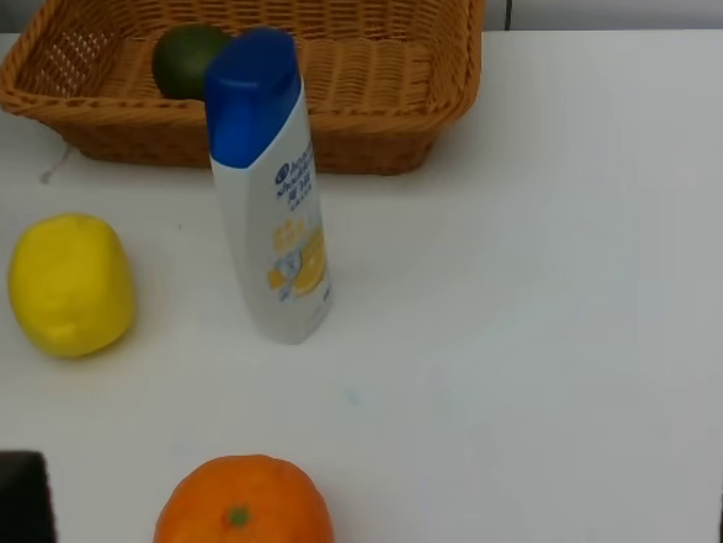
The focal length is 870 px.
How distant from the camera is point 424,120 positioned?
1.595 feet

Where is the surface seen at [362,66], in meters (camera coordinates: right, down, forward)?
(0.001, -0.147, 0.625)

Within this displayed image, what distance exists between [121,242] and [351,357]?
16.6cm

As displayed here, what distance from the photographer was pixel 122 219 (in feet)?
1.789

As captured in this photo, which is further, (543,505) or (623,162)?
(623,162)

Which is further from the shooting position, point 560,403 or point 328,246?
point 328,246

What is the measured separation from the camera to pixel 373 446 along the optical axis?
1.406 ft

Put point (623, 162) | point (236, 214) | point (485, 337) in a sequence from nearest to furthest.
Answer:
point (236, 214) < point (485, 337) < point (623, 162)

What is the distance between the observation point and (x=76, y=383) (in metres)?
0.466

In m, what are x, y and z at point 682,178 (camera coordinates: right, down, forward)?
(0.194, -0.056, 0.535)

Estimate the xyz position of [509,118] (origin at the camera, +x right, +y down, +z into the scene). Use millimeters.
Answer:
(99, -101, 583)

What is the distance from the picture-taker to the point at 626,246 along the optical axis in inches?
19.76

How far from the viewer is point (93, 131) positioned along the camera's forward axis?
0.538 m

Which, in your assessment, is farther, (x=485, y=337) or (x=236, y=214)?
(x=485, y=337)

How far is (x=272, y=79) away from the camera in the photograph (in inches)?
13.90

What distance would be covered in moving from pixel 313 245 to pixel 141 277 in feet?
0.432

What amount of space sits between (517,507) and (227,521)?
13.4cm

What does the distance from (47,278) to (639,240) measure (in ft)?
1.059

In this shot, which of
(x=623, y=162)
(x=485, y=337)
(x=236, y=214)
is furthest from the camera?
(x=623, y=162)

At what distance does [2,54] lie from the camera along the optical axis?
0.673 metres

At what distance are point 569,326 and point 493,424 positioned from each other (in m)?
0.073

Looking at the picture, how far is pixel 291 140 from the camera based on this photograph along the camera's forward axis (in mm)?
376

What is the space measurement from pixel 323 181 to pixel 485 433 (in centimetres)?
20.4
